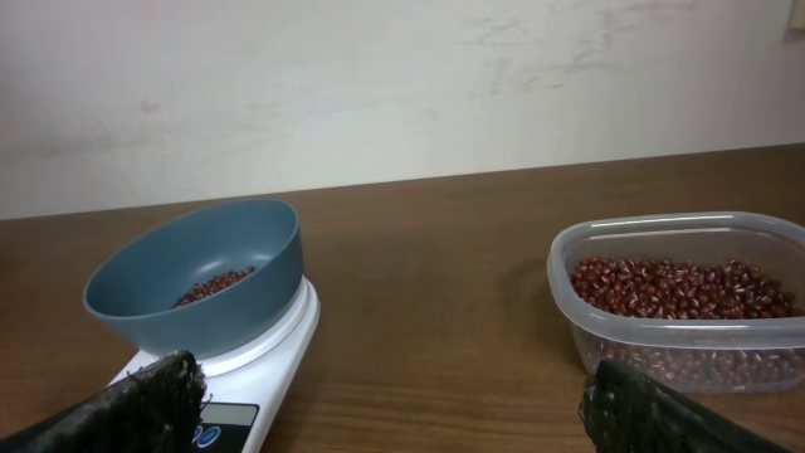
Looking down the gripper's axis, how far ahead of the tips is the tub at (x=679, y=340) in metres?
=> Roughly 0.098 m
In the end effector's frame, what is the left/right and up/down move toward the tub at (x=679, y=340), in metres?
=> Right: 0.147 m, down: 0.072 m
